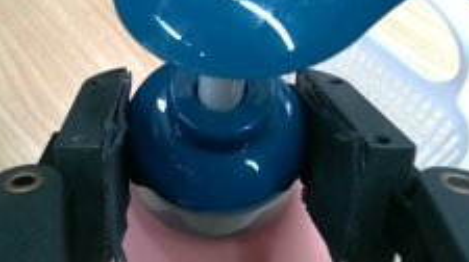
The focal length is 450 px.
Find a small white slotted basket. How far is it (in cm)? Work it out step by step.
Pixel: (417, 98)
Edges: (385, 46), (466, 161)
Span in the image = √((466 − 385)² + (161 − 46)²) = 141 px
Real span ≈ 7.6 cm
Distance = focal length × real span ÷ span in the image = 450 × 7.6 ÷ 141 = 24.3 cm
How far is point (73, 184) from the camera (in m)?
0.07
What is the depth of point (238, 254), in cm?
9.0
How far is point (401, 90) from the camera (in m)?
0.27
